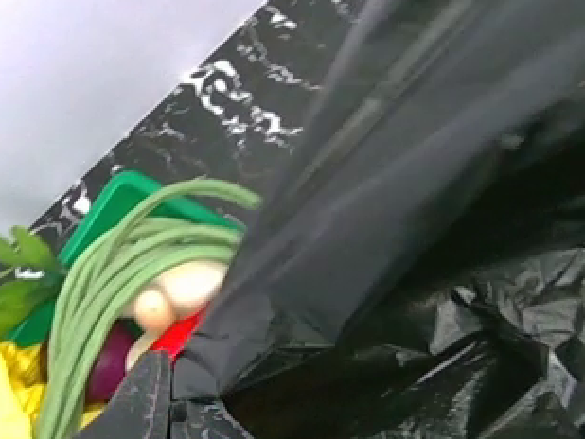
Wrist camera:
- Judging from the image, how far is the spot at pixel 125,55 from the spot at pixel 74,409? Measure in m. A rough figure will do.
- About 0.30 m.
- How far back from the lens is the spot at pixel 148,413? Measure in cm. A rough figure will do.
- Around 10 cm.
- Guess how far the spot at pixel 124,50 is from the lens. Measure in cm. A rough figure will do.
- 62 cm from the camera.
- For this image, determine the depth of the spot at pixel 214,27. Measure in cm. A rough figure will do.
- Its depth is about 67 cm.
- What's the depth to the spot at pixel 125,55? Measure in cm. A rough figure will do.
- Roughly 62 cm from the viewpoint.
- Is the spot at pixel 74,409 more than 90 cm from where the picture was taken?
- Nope
